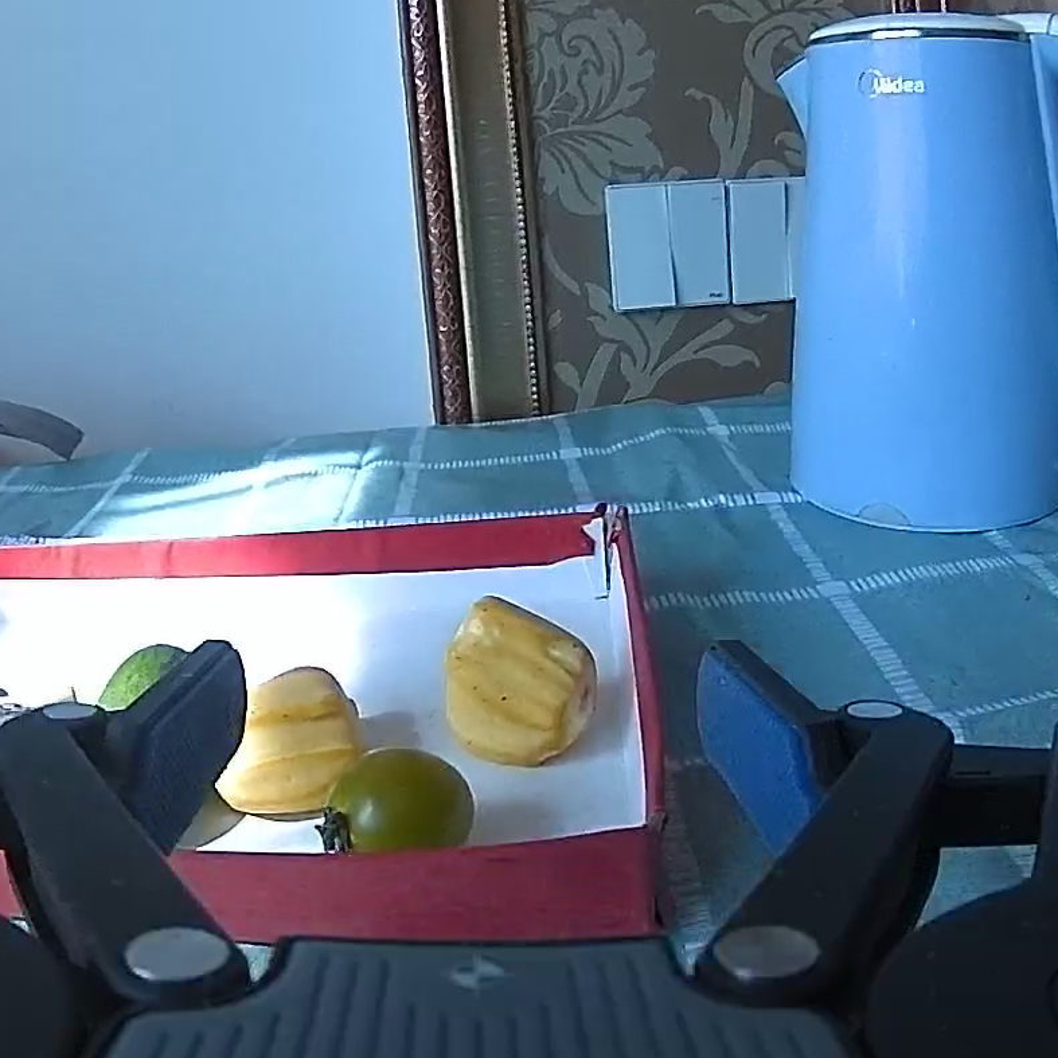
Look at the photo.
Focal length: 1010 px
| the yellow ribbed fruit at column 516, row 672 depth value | 27.4 cm. |
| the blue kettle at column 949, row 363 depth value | 40.9 cm. |
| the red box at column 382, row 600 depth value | 38.1 cm. |
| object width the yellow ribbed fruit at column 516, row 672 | 4.4 cm. |
